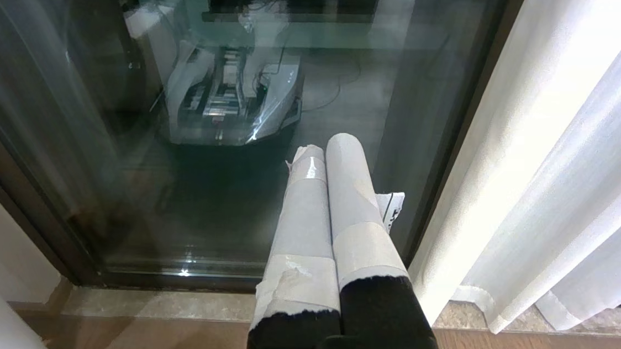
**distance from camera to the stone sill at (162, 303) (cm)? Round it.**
97 cm

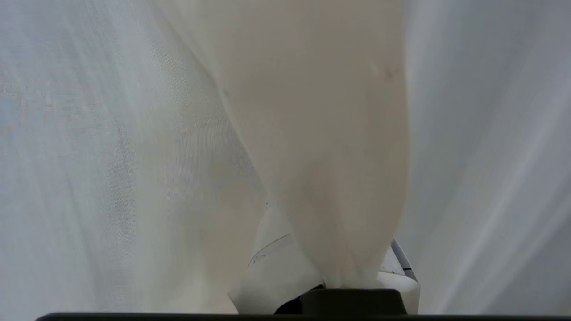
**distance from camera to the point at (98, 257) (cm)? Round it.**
43 cm

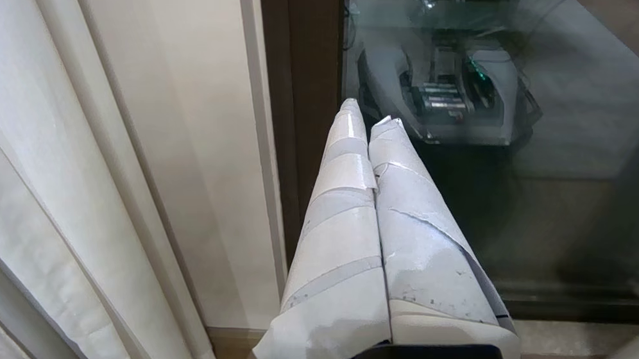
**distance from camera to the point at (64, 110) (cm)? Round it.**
43 cm

